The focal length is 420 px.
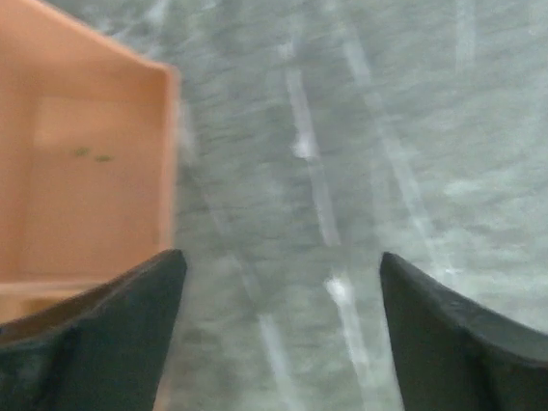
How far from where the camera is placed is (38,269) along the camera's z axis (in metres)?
0.183

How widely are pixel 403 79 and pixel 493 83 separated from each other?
0.193ft

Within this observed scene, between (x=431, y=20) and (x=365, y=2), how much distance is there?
4.2 centimetres

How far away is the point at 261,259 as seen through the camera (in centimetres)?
20.3

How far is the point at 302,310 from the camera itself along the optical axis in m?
0.203

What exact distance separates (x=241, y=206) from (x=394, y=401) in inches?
4.88

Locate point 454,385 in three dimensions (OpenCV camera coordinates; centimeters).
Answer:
(3.4, 3.4, 7.6)

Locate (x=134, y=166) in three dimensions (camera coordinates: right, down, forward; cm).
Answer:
(-6.3, -1.8, 19.4)

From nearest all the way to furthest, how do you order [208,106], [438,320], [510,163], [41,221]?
[438,320], [41,221], [208,106], [510,163]

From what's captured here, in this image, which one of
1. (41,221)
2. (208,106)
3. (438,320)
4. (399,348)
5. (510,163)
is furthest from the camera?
(510,163)

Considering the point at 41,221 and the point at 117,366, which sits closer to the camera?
the point at 117,366

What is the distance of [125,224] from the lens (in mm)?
191

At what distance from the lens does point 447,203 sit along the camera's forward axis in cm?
22.4

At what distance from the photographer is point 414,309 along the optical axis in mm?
103

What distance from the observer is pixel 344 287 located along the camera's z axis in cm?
20.8

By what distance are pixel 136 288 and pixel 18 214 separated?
10.2 centimetres

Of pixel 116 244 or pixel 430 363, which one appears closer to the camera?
pixel 430 363

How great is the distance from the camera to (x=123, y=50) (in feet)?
0.508

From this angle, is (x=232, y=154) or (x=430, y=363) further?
(x=232, y=154)

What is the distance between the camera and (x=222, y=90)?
0.212 meters

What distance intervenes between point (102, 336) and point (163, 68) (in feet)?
0.360

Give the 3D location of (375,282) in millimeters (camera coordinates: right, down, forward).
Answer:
(53, 39, 211)

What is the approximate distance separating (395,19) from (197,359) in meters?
0.210
